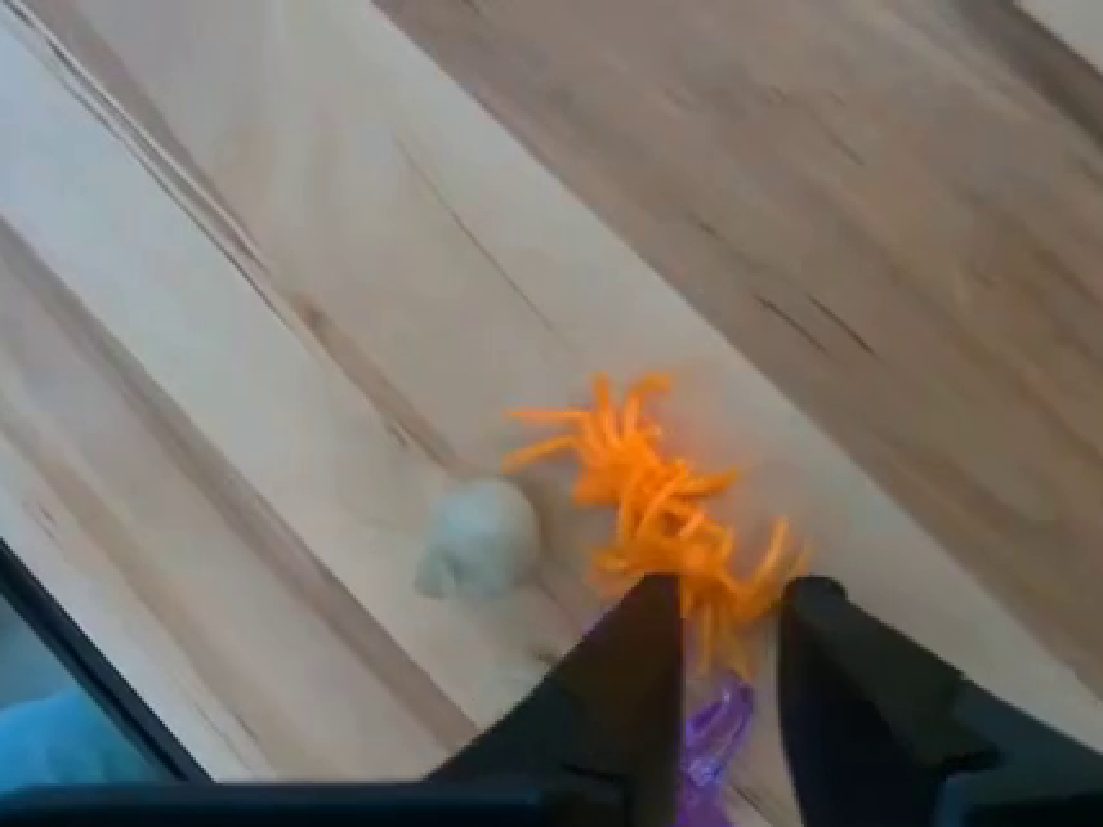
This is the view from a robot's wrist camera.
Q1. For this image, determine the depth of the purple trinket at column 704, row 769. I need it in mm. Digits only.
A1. 120

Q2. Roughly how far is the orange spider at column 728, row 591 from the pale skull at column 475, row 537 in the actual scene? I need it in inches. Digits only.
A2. 1.4

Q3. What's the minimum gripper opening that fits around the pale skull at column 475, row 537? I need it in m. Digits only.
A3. 0.017

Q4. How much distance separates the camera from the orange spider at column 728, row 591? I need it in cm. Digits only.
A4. 10.8

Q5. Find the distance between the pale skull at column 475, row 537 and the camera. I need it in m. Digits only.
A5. 0.115

